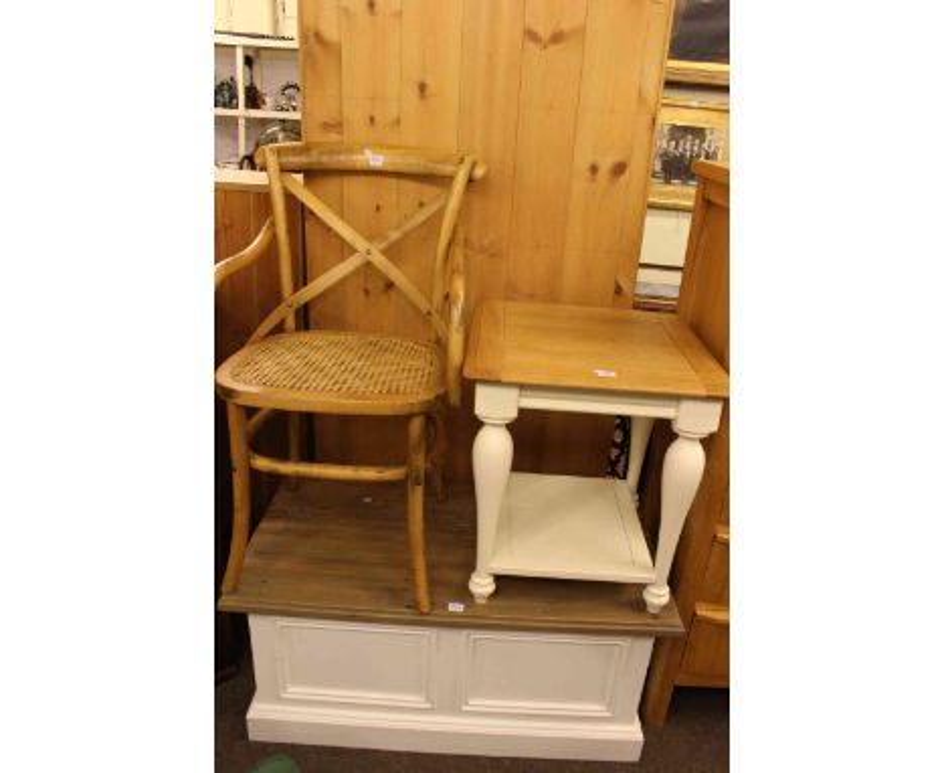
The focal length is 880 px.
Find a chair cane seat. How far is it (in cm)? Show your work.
Pixel: (334, 373)
Endpoints: (217, 373), (441, 373)
Apparent size = 441 - 217 = 224 px
Actual size ≈ 45.0 cm
Distance = focal length · actual size / apparent size = 880 · 45.0 / 224 = 176.8 cm
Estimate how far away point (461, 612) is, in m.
1.794
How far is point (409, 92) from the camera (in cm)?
194.9
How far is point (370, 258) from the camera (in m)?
2.010
